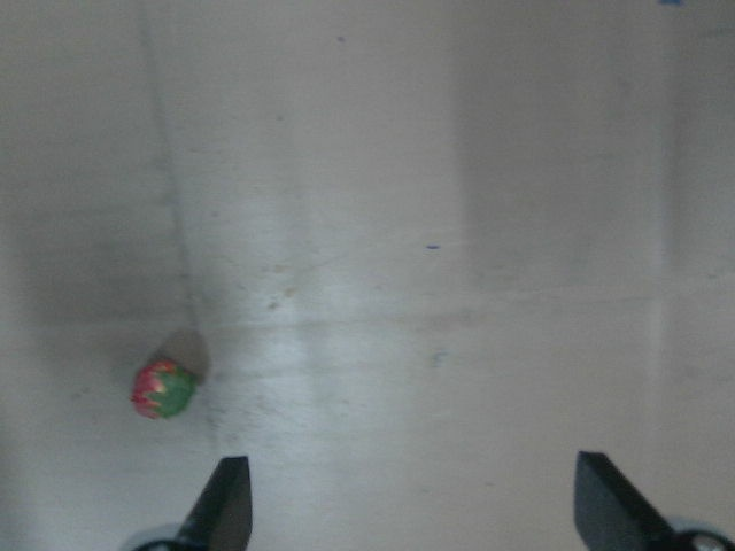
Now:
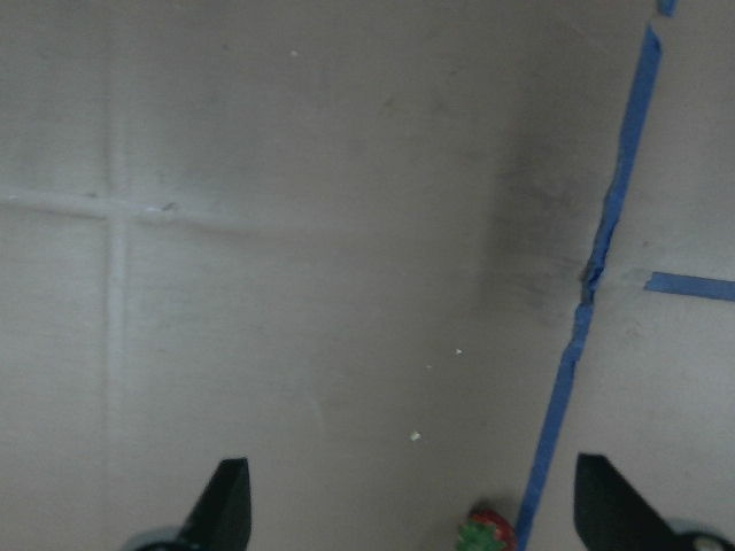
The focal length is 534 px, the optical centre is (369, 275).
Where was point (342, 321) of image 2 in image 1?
out of view
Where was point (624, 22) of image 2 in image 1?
out of view
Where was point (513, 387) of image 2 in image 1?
out of view
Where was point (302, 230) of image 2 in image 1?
out of view
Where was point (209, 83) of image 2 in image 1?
out of view
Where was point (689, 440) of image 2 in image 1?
out of view
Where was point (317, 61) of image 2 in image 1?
out of view
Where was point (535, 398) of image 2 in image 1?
out of view
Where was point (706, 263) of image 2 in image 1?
out of view
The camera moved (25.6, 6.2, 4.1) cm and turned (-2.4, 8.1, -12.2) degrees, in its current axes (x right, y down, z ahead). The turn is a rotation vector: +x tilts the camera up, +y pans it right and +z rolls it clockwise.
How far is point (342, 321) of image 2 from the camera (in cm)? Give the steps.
In image 1: out of view, so can't triangulate
Depth ≈ 26.5 cm
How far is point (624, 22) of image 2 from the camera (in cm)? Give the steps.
In image 1: out of view, so can't triangulate
Depth ≈ 23.3 cm
